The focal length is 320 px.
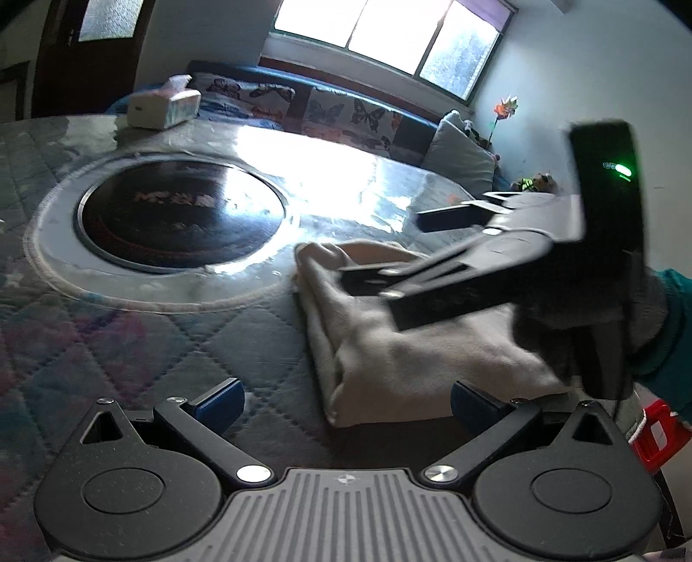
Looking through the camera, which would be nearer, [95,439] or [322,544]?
[322,544]

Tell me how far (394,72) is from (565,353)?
2.912 m

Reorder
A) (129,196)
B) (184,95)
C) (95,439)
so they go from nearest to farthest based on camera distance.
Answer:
1. (95,439)
2. (129,196)
3. (184,95)

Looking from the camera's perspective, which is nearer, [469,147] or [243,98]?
[243,98]

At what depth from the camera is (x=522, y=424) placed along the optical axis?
0.076 m

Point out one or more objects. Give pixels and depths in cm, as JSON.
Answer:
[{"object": "quilted bench", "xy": [130, 346], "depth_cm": 15.4}, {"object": "cream cloth", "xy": [389, 346], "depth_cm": 19.3}, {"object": "round dark plate", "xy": [182, 225], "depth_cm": 25.6}]

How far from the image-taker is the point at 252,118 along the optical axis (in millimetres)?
1461

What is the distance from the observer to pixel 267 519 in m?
0.046

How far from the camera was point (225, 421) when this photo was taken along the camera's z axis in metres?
0.119

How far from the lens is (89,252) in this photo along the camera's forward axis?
0.622 ft

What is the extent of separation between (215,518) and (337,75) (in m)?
2.708

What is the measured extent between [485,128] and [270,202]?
296.9cm

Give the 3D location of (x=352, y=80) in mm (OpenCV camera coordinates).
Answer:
(32, -1786, 2118)

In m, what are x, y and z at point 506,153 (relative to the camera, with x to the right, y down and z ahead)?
(1.354, -1.283, 2.291)

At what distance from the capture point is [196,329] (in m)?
0.182

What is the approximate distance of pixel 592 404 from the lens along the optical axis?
0.253ft

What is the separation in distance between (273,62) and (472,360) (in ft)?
7.831

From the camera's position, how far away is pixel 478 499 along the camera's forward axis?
0.049m
